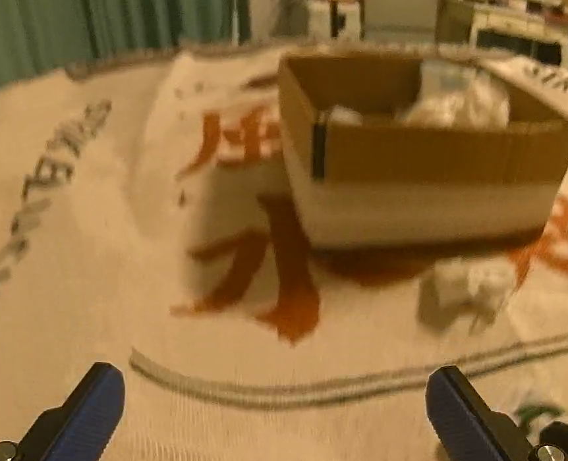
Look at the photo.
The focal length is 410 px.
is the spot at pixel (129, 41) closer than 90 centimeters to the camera No.
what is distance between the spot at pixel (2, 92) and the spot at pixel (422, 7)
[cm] Close to 190.0 centimeters.
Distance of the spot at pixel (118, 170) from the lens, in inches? 16.0 inches.
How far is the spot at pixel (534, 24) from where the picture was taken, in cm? It's roughly 172.8 centimeters from the lens.
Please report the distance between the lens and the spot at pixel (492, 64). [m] Roughly 0.646 meters.
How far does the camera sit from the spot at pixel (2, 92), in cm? Somewhere near 58.3 centimeters.
